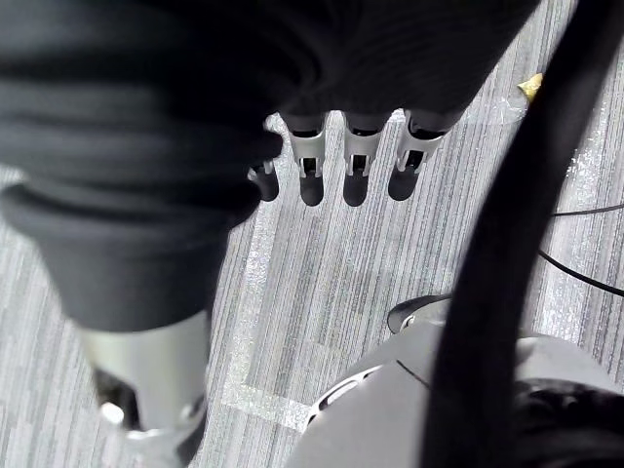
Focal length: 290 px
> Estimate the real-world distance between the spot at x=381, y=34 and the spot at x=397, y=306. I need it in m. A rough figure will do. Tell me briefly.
approx 0.54 m
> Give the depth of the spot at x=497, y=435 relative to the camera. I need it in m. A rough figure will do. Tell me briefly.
0.06 m.
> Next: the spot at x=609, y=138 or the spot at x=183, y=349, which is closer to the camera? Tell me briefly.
Pretty sure it's the spot at x=183, y=349.
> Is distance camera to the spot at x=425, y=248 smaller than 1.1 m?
yep
